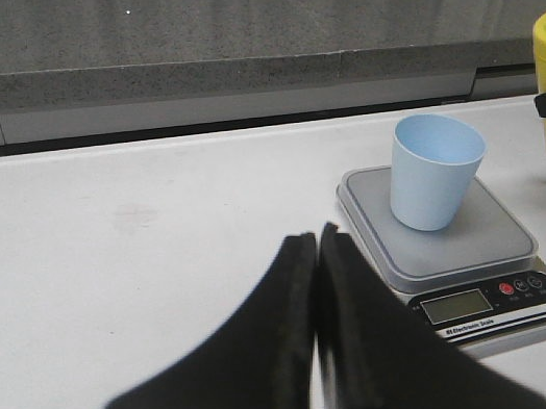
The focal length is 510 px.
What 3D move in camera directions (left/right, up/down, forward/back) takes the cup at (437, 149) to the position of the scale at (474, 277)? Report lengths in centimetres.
Right by 2.4 centimetres, down by 10.6 centimetres, back by 2.8 centimetres.
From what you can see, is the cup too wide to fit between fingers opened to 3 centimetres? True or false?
True.
